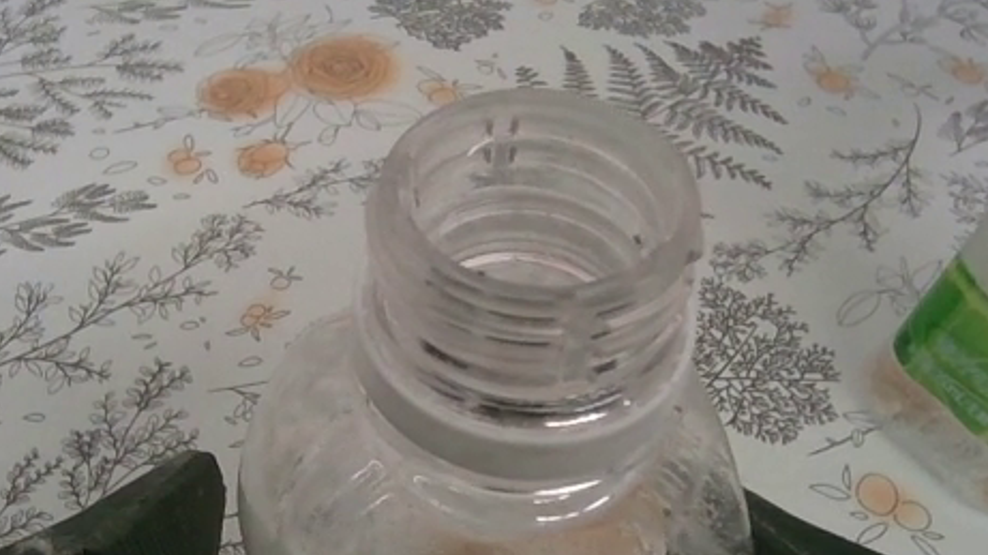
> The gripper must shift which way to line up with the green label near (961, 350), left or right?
right
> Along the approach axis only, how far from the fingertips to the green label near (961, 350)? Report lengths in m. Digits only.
0.054
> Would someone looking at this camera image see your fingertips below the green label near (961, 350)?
yes
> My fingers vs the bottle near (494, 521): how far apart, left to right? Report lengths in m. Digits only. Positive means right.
0.005
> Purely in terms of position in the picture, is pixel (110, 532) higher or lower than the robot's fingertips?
lower
